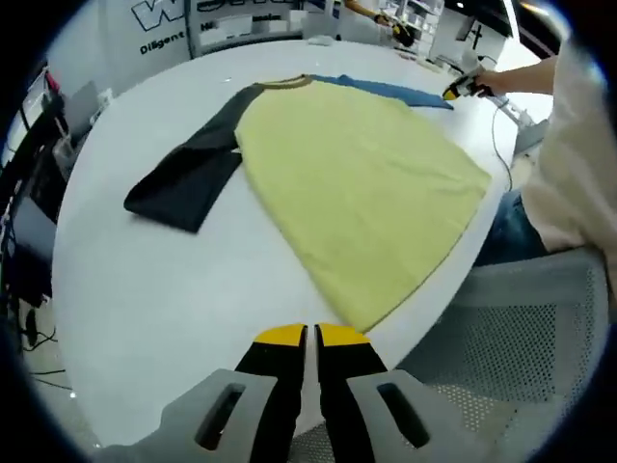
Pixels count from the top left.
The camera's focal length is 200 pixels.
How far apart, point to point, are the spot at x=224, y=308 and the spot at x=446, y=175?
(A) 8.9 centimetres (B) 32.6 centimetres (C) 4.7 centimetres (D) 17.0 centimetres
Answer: B
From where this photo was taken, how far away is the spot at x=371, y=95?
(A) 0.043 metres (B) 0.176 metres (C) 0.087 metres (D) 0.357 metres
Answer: D
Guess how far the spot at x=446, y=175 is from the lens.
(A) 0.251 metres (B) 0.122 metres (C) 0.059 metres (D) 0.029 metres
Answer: A
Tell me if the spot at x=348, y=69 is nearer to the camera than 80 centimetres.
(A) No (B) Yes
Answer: B
